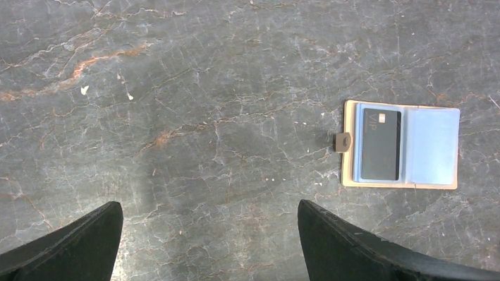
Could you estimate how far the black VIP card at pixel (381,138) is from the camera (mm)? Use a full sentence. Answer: The z-distance from the camera to the black VIP card at pixel (381,138) is 371 millimeters.
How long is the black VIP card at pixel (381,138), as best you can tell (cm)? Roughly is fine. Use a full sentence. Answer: In real life, the black VIP card at pixel (381,138) is about 9 centimeters long.
